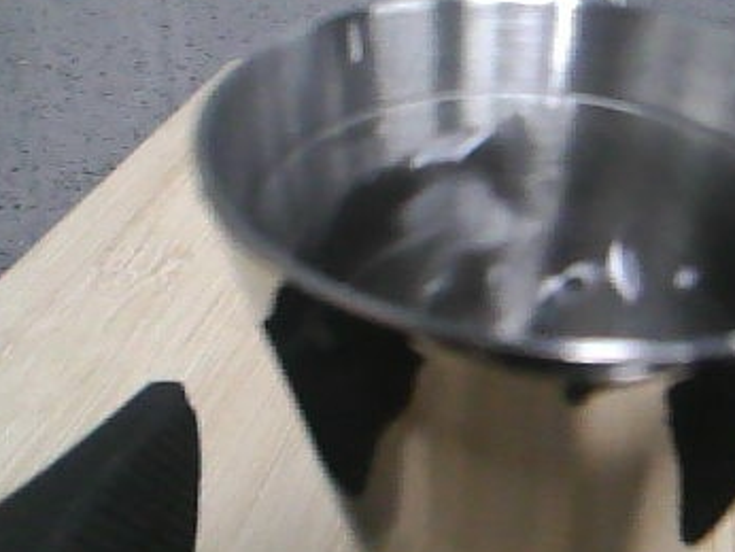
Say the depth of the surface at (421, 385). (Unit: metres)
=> 0.089 metres
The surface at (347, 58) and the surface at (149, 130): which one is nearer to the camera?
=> The surface at (347, 58)
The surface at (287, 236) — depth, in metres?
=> 0.127 metres
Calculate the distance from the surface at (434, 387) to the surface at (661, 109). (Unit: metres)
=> 0.067 metres
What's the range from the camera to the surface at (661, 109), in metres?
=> 0.137 metres
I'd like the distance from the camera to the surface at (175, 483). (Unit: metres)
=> 0.112 metres
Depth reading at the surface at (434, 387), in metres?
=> 0.088 metres
